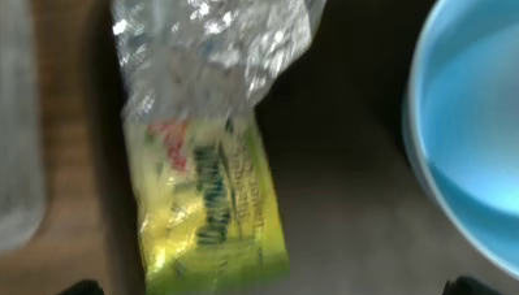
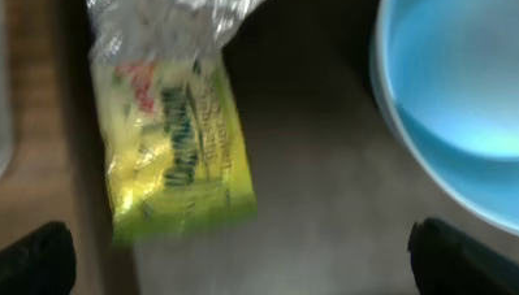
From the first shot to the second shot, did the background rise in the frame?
yes
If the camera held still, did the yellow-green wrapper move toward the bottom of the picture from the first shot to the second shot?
no
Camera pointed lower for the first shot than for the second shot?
no
